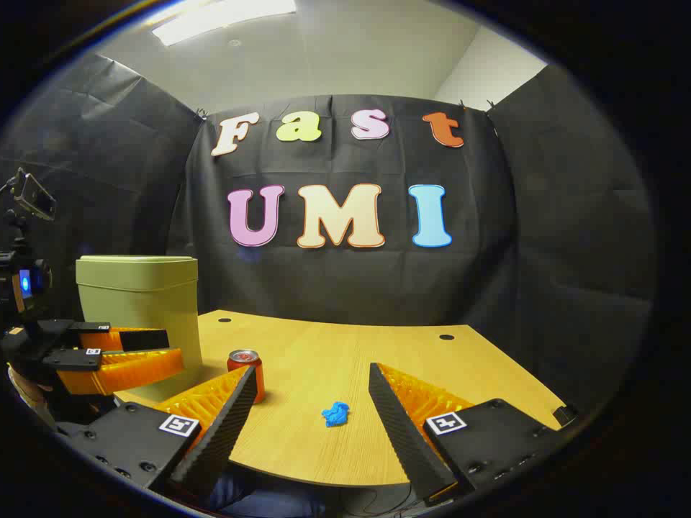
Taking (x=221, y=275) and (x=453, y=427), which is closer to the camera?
(x=453, y=427)

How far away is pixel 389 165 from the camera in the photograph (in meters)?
0.98

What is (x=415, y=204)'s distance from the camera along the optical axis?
0.95 metres

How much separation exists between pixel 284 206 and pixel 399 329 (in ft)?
2.49

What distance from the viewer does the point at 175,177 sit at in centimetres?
106.4

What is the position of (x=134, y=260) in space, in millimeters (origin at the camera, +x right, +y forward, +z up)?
(-277, 222, 7)

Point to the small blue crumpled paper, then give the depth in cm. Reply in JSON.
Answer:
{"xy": [334, 414], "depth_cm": 29.9}

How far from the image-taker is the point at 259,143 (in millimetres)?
1085

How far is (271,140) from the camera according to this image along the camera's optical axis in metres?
1.07

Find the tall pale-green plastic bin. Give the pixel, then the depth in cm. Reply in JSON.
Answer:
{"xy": [141, 316], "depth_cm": 22.6}

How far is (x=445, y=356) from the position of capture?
0.58 meters

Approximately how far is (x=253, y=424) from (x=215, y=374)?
0.655ft

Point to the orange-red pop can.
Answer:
(258, 377)

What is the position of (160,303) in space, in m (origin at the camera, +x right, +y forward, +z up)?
(-0.260, 0.256, -0.066)

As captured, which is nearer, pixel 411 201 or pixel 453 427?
pixel 453 427

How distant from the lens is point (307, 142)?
1044mm

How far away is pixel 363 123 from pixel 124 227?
4.335 feet

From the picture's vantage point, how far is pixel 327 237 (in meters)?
0.98

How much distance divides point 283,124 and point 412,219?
0.89 metres

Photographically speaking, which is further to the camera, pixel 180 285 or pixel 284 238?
pixel 284 238
